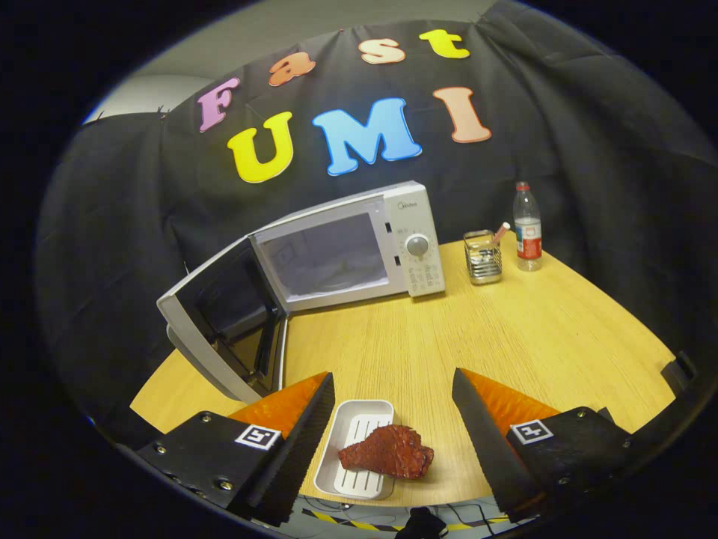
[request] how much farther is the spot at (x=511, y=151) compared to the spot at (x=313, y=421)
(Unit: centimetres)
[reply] 57.1 centimetres
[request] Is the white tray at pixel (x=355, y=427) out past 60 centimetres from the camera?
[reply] no
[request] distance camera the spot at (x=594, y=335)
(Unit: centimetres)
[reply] 21.6 centimetres
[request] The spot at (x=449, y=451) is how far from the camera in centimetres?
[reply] 16.7 centimetres
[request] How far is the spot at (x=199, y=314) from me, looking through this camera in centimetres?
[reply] 24.0 centimetres
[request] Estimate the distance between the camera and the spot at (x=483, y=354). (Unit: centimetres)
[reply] 28.8 centimetres
